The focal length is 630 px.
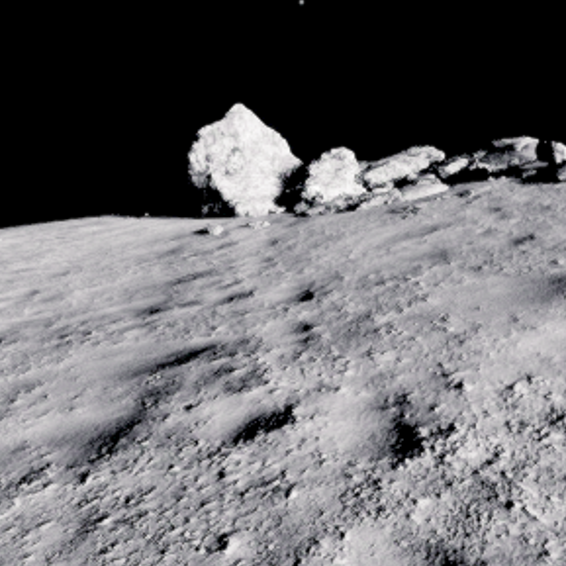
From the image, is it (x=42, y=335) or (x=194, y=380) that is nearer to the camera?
(x=194, y=380)

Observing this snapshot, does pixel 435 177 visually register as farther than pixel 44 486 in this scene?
Yes

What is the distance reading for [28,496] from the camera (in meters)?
4.01

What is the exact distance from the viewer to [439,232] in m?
10.7

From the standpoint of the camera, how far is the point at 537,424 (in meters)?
4.22

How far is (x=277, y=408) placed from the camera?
16.2ft

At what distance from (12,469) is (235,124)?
14.3m

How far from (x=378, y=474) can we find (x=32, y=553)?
6.59 feet

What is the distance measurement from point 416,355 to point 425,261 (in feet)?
11.8

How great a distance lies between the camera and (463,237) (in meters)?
10.1

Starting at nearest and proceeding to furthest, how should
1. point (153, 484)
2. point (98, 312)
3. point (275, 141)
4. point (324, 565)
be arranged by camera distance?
point (324, 565), point (153, 484), point (98, 312), point (275, 141)

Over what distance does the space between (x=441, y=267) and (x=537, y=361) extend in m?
3.50

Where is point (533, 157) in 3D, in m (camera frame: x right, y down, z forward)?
(5.77, -2.95, 14.89)

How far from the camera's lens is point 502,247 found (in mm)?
8948

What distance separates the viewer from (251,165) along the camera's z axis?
1699 centimetres

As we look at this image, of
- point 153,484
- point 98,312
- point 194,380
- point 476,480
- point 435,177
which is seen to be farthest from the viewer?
point 435,177

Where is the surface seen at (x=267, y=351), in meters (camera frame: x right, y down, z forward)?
(-0.17, 0.67, 6.31)

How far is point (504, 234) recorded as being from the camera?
9790 mm

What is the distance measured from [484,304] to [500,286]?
626 millimetres

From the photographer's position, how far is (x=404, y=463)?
13.0 ft

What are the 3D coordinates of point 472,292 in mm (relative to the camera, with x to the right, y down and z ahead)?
(2085, 91, 7144)

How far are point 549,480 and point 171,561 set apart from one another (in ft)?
6.79

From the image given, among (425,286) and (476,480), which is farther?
(425,286)
